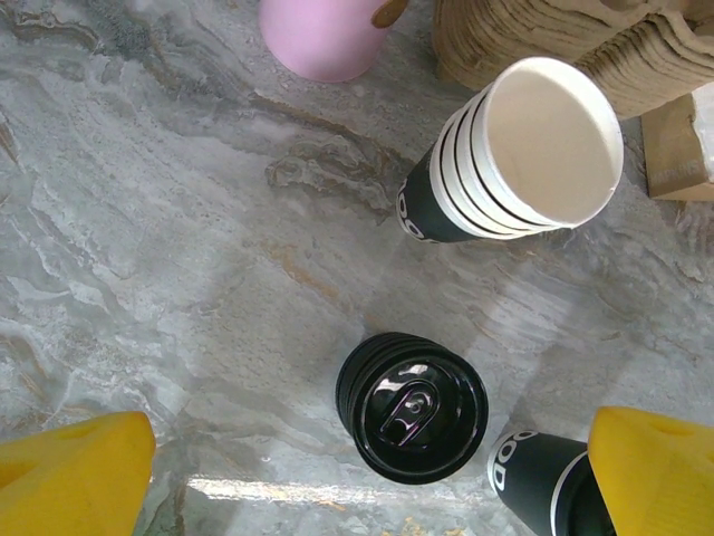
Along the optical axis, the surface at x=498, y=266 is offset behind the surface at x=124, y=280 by 3 inches.
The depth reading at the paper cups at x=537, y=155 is 11 inches.
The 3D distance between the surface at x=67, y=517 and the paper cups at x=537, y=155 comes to 12 inches.
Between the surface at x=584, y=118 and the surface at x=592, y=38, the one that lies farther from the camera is the surface at x=592, y=38.
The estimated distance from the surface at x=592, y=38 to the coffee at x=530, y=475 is 12 inches.
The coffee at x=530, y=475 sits 12 inches from the camera.
